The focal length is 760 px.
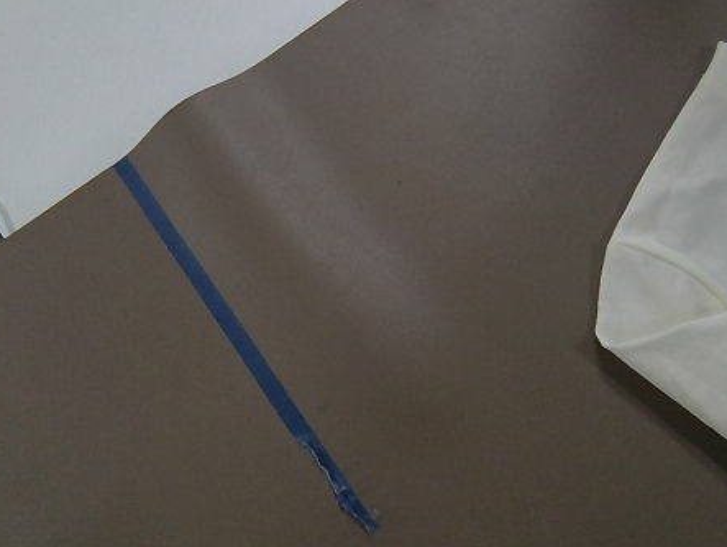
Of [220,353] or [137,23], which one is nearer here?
[220,353]

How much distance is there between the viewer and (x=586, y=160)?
413 millimetres

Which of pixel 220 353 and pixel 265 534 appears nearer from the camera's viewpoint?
pixel 265 534

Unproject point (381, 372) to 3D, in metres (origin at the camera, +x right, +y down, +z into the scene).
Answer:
(0.009, 0.051, 0.393)

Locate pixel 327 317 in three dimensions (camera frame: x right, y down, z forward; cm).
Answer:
(-1.9, 2.4, 40.6)

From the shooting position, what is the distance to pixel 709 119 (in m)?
0.408

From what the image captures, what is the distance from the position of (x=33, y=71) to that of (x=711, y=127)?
500mm

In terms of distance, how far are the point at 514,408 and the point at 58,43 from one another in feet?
1.549

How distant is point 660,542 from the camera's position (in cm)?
34.9

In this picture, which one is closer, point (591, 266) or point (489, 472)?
point (489, 472)

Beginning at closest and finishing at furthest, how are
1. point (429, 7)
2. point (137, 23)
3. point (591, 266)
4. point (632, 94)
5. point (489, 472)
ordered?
1. point (489, 472)
2. point (591, 266)
3. point (632, 94)
4. point (429, 7)
5. point (137, 23)

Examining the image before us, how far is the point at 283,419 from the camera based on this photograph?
0.393 m

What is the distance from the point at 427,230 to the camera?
0.413 m

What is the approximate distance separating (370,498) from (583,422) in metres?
0.111

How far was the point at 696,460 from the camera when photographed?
360 mm

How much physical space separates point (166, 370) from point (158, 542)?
88 millimetres

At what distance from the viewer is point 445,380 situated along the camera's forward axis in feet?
1.270

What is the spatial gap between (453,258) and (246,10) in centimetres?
31.0

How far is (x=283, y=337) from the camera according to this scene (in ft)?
1.333

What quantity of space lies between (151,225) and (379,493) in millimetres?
198

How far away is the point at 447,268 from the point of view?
1.329 feet

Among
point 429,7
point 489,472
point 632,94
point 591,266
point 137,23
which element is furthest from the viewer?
point 137,23

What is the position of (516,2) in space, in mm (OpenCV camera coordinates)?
(89, -158, 449)
